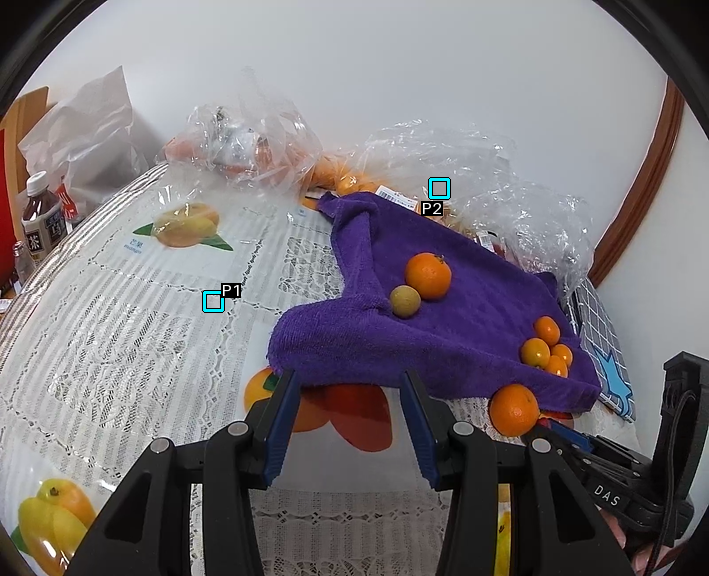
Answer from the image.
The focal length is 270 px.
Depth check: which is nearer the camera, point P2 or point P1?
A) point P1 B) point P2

A

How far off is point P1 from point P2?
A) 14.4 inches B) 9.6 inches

A

